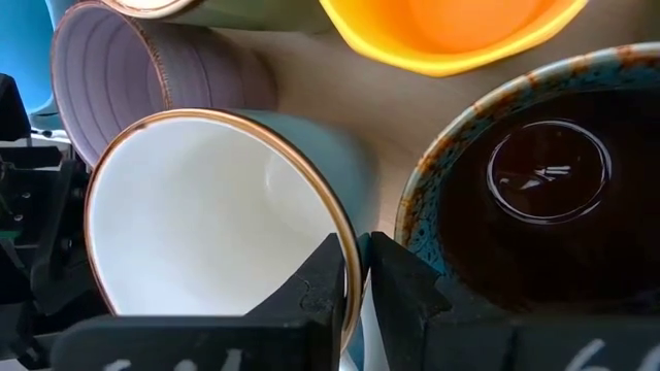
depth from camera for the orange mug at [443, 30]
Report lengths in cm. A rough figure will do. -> 18 centimetres or so.
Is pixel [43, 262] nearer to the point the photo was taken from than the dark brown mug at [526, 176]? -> yes
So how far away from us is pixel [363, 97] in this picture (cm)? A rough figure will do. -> It's roughly 21 centimetres from the lens.
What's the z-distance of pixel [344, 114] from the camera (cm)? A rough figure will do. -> The camera is 22 centimetres from pixel [344, 114].
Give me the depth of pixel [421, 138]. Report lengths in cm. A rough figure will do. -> Looks like 20 centimetres.
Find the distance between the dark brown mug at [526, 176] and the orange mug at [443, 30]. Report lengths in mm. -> 89 millimetres or so.
